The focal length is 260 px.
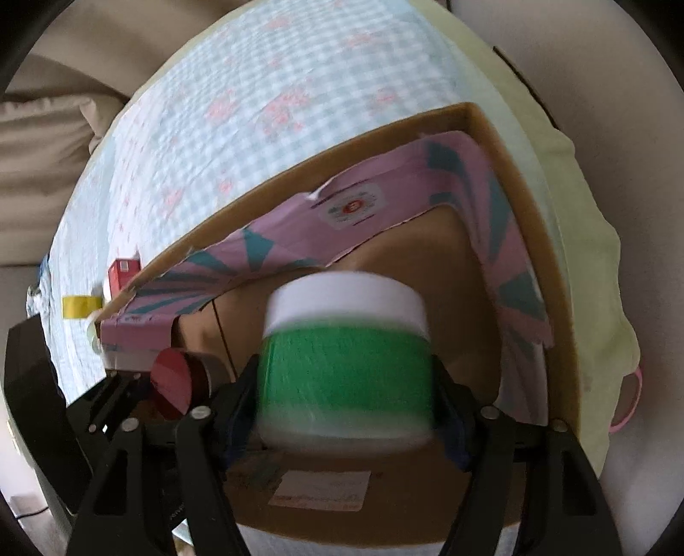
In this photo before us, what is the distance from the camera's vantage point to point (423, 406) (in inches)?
3.23

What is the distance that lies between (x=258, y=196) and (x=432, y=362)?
9.7 cm

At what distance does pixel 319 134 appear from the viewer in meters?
0.18

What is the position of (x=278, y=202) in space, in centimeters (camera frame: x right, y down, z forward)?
(-2.5, -3.5, 9.6)

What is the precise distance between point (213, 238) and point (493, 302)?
0.16 m

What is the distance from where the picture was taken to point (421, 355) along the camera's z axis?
0.303 ft

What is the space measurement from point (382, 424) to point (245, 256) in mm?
105

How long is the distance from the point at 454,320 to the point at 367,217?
0.09 metres

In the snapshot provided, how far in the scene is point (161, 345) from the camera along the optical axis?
22.2cm

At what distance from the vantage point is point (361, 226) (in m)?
0.14

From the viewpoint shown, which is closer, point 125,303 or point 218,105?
point 125,303

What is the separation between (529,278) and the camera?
0.229 ft

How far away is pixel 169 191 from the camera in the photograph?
247 millimetres

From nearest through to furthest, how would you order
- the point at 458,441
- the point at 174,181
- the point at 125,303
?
the point at 458,441 → the point at 125,303 → the point at 174,181

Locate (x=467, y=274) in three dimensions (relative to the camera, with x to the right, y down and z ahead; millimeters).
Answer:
(80, -11, 152)

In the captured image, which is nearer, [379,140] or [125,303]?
[379,140]

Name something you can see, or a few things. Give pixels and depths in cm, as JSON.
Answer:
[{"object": "white lid", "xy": [346, 301], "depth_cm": 9.2}]

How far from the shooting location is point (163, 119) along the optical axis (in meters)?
0.26
